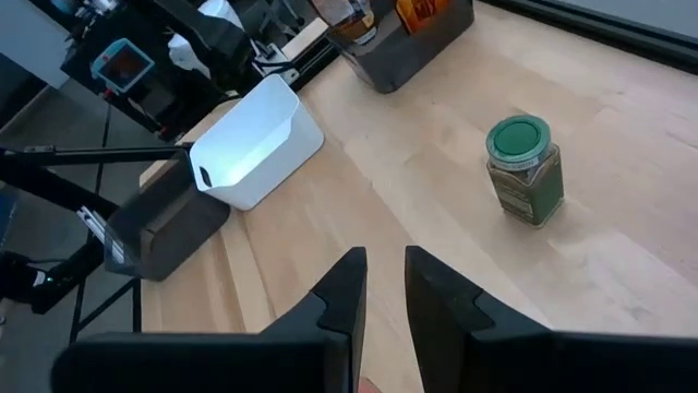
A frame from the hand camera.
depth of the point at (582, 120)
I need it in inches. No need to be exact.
It's 14 in away.
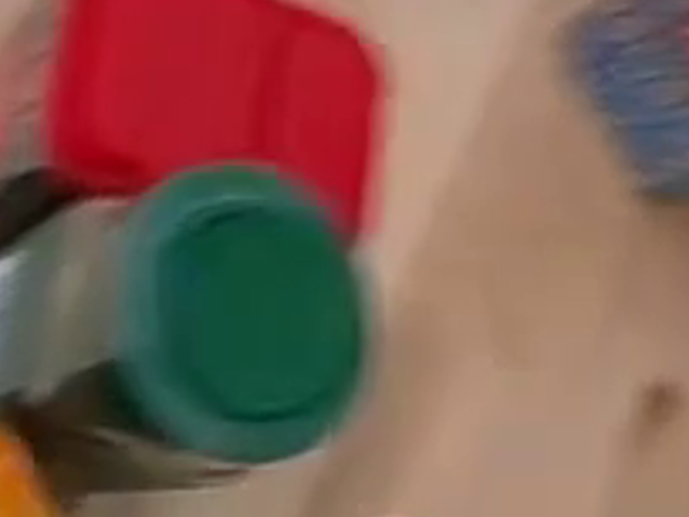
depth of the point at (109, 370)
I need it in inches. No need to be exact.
It's 6 in away.
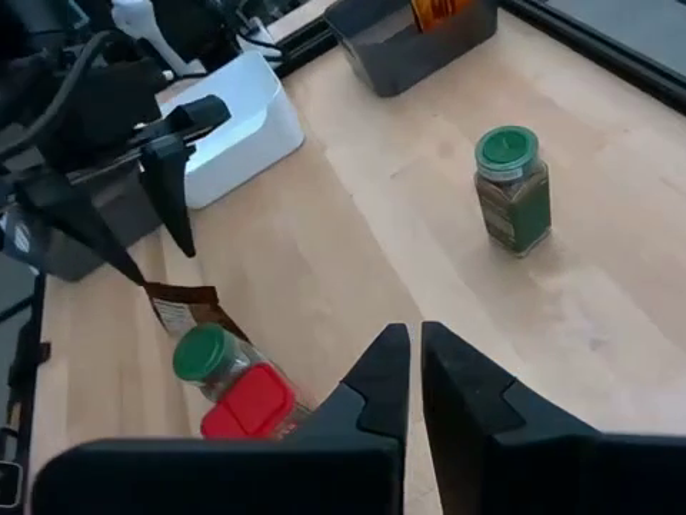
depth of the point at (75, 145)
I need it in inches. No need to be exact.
It's 11 in away.
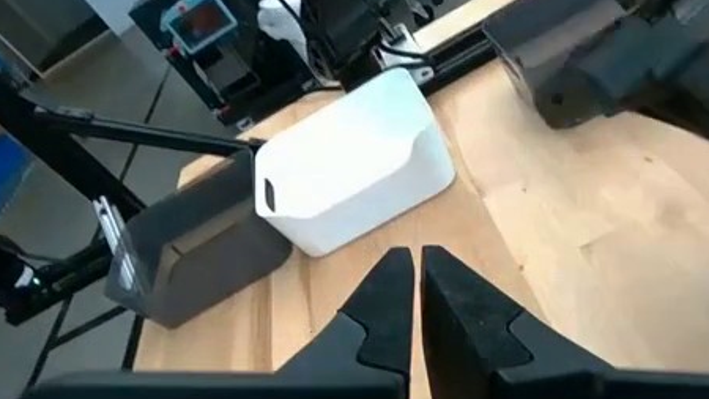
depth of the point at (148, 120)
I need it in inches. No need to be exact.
It's 149 in away.
